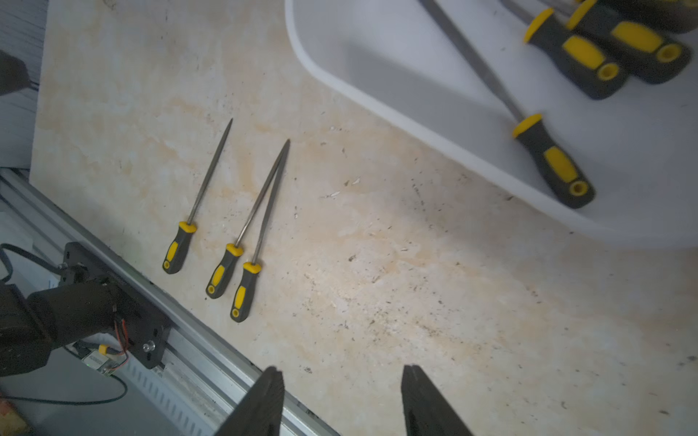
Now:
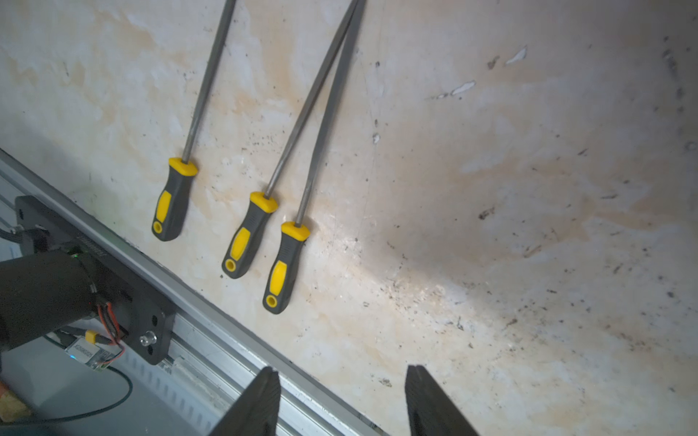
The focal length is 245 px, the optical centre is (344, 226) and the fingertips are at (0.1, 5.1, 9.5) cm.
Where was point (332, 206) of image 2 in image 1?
[274, 252]
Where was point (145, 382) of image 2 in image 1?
[140, 386]
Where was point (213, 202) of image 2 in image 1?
[204, 249]
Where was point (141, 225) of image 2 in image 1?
[155, 263]
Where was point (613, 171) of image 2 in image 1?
[404, 237]
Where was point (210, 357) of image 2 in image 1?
[192, 360]
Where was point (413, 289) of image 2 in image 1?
[319, 303]
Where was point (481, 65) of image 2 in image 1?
[342, 183]
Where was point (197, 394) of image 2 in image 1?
[180, 393]
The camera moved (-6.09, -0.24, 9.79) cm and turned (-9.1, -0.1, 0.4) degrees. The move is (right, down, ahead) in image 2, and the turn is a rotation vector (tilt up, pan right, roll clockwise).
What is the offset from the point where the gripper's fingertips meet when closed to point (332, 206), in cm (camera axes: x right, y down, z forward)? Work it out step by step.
Same point in image 1: (274, 252)
Lens distortion: small
Corrected for the turn = (274, 252) rotated by (9.1, 0.1, -0.4) degrees = (275, 213)
Disparity in x = 275 - 332 = -57 px
Pixels from centre = 275 - 344 = -69 px
Depth = (focal length * move right - pixels from centre * move ahead) / disparity = (245 * (-6.09) - (-69) * 9.79) / (-57) = (-1492.05 - (-675.51)) / (-57) = -816.54 / (-57) = 14.3 cm
Right of the camera = (x - centre x) * depth / focal length = (332 - 344) * 14.3 / 245 = -0.7 cm
Down from the camera = (y - centre y) * depth / focal length = (206 - 226) * 14.3 / 245 = -1.2 cm
Offset = (right, down, depth) - fingertips = (-0.7, -1.2, 14.3) - (0.1, 5.1, 9.5) = (-0.8, -6.3, 4.8) cm
Between the fingers? no
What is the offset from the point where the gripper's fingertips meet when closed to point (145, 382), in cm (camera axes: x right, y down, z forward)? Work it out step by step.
Same point in image 1: (140, 386)
Lens distortion: small
Corrected for the turn = (140, 386) rotated by (9.1, 0.1, -0.4) degrees = (159, 336)
Disparity in y = 336 - 382 = -46 px
Pixels from centre = 336 - 226 = 110 px
Depth = (focal length * move down - pixels from centre * move ahead) / disparity = (245 * (-0.24) - 110 * 9.79) / (-46) = (-58.8 - 1076.9) / (-46) = -1135.7 / (-46) = 24.7 cm
Right of the camera: about -20.2 cm
Down from the camera: about 14.6 cm
Offset = (right, down, depth) - fingertips = (-20.2, 14.6, 24.7) - (0.1, 5.1, 9.5) = (-20.3, 9.5, 15.2) cm
Between the fingers? no
